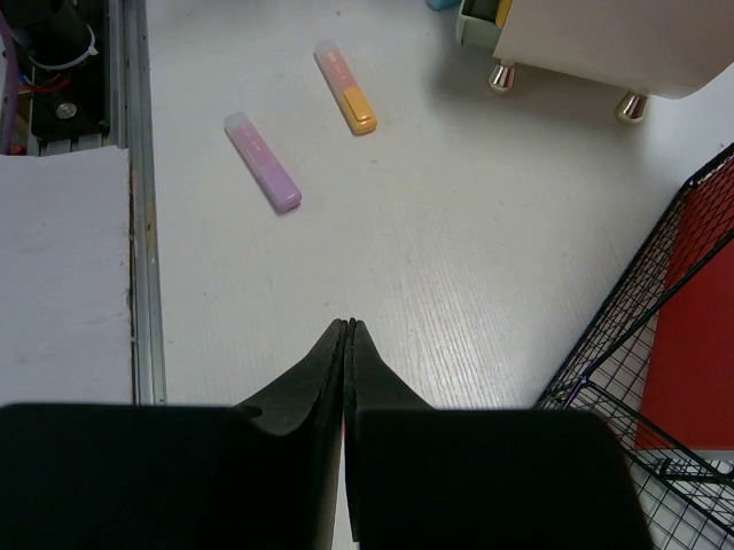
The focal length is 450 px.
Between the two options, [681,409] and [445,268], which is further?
[445,268]

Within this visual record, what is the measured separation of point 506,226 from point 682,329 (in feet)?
0.501

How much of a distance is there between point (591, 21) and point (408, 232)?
20.4 centimetres

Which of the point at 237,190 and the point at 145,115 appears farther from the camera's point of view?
the point at 145,115

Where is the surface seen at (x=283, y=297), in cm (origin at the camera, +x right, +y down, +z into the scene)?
(-6.9, 1.3, 37.1)

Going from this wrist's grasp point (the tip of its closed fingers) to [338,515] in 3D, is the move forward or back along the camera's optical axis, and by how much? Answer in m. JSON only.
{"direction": "back", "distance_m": 0.084}

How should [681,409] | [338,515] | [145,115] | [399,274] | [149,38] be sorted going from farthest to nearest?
[149,38]
[145,115]
[399,274]
[681,409]
[338,515]

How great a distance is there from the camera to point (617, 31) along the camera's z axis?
1.050 feet

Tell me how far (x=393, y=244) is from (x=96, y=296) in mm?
252

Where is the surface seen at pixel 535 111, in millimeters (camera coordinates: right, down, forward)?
(165, -167, 438)

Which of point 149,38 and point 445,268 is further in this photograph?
point 149,38

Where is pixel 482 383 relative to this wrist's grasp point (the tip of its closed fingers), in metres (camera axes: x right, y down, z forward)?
(0.095, 0.062, 0.196)

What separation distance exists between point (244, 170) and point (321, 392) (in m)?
0.368

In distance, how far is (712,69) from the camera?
0.330 meters

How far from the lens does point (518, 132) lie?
42.9cm

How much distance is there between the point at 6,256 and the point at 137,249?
0.372ft

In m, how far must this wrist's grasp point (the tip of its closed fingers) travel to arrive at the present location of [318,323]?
0.217

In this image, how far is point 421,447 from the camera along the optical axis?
0.032 metres

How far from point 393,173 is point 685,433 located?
0.294 m

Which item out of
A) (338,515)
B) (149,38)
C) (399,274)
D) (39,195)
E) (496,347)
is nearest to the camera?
(338,515)

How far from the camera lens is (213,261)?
0.384 meters

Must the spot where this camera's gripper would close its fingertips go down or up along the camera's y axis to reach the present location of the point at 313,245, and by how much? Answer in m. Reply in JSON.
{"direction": "up", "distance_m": 0.048}

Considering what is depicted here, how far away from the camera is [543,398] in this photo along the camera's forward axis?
338 mm

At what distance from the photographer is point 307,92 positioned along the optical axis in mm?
449

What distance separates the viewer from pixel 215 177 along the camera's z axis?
1.360ft

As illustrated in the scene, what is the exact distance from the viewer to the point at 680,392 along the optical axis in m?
0.291

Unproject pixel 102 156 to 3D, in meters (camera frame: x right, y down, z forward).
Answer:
(-0.251, -0.119, 0.421)
